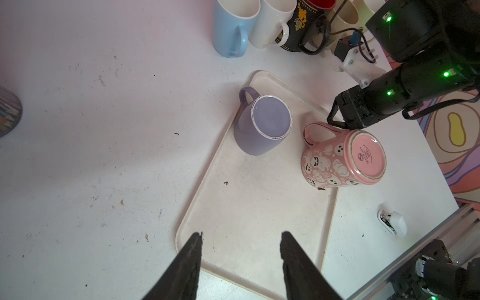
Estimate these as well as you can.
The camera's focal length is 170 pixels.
- how do i move the hand so it points straight at the handle at 245,90, left/right and up/down
a) 12 millimeters right, then 38 millimeters down
b) 12 millimeters right, then 38 millimeters up
- b)
- What's the range from the camera to the pink ghost-print mug?
a) 475 millimeters
b) 257 millimeters
- b)
- How far ahead along the tool axis is the handle at 245,90 from the TCP?
a) 547 millimeters
b) 115 millimeters
c) 251 millimeters
d) 1192 millimeters
- c)
- How far across, left or right, is the pink ghost-print mug from the jaws?
a) 162 millimeters left
b) 162 millimeters right
- b)
